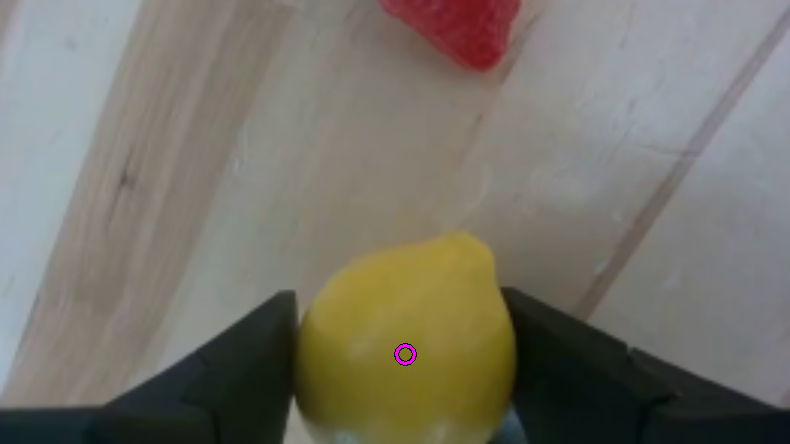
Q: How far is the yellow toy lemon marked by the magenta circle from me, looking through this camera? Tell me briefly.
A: 0.081m or so.
